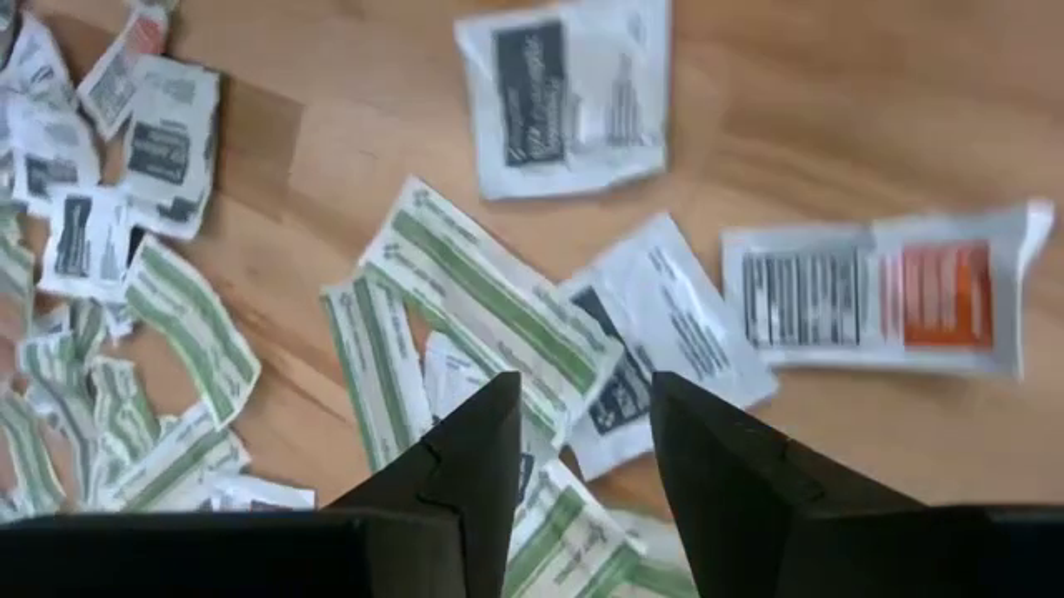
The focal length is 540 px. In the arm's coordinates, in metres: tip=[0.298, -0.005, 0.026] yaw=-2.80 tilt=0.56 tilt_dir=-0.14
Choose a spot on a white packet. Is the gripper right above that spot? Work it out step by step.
White packet: at (891, 293)
Spot straight below the gripper: (646, 361)
Error right in the image ~ 0.053 m
Error up in the image ~ 0.020 m
Image right, in the arm's axes = (cos(yaw), sin(yaw)) = (cos(-2.80), sin(-2.80)) = (-0.942, -0.335)
Image up, in the arm's axes = (-sin(yaw), cos(yaw)) = (0.335, -0.942)
Move = error right * image right + error up * image up = 0.053 * (-0.942, -0.335) + 0.020 * (0.335, -0.942) = (-0.043, -0.037) m
Goal = tip + move = (0.298, -0.005) + (-0.043, -0.037) = (0.255, -0.042) m
Length of the move = sqrt((-0.043)**2 + (-0.037)**2) = 0.057 m
Lined up (within 0.02 m)? 0.057 >= 0.02, so no
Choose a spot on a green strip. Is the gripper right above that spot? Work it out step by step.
Green strip: at (556, 349)
Spot straight below the gripper: (646, 361)
Error right in the image ~ -0.025 m
Error up in the image ~ 0.001 m
Image right, in the arm's axes = (cos(yaw), sin(yaw)) = (cos(-2.80), sin(-2.80)) = (-0.942, -0.335)
Image up, in the arm's axes = (-sin(yaw), cos(yaw)) = (0.335, -0.942)
Move = error right * image right + error up * image up = -0.025 * (-0.942, -0.335) + 0.001 * (0.335, -0.942) = (0.024, 0.007) m
Goal = tip + move = (0.298, -0.005) + (0.024, 0.007) = (0.322, 0.002) m
Length of the move = sqrt(0.024**2 + 0.007**2) = 0.025 m
Lined up (within 0.02 m)? 0.025 >= 0.02, so no
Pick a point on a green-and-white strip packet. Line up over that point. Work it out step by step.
Green-and-white strip packet: at (172, 299)
Spot straight below the gripper: (646, 361)
Error right in the image ~ -0.196 m
Error up in the image ~ 0.007 m
Image right, in the arm's axes = (cos(yaw), sin(yaw)) = (cos(-2.80), sin(-2.80)) = (-0.942, -0.335)
Image up, in the arm's axes = (-sin(yaw), cos(yaw)) = (0.335, -0.942)
Move = error right * image right + error up * image up = -0.196 * (-0.942, -0.335) + 0.007 * (0.335, -0.942) = (0.187, 0.059) m
Goal = tip + move = (0.298, -0.005) + (0.187, 0.059) = (0.485, 0.054) m
Length of the move = sqrt(0.187**2 + 0.059**2) = 0.196 m
Lined up to begin with (within 0.02 m)? 0.196 >= 0.02, so no
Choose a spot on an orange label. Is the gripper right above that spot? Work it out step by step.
Orange label: at (948, 304)
Spot straight below the gripper: (646, 361)
Error right in the image ~ 0.063 m
Error up in the image ~ 0.018 m
Image right, in the arm's axes = (cos(yaw), sin(yaw)) = (cos(-2.80), sin(-2.80)) = (-0.942, -0.335)
Image up, in the arm's axes = (-sin(yaw), cos(yaw)) = (0.335, -0.942)
Move = error right * image right + error up * image up = 0.063 * (-0.942, -0.335) + 0.018 * (0.335, -0.942) = (-0.053, -0.038) m
Goal = tip + move = (0.298, -0.005) + (-0.053, -0.038) = (0.245, -0.043) m
Length of the move = sqrt((-0.053)**2 + (-0.038)**2) = 0.065 m
Lined up (within 0.02 m)? 0.065 >= 0.02, so no
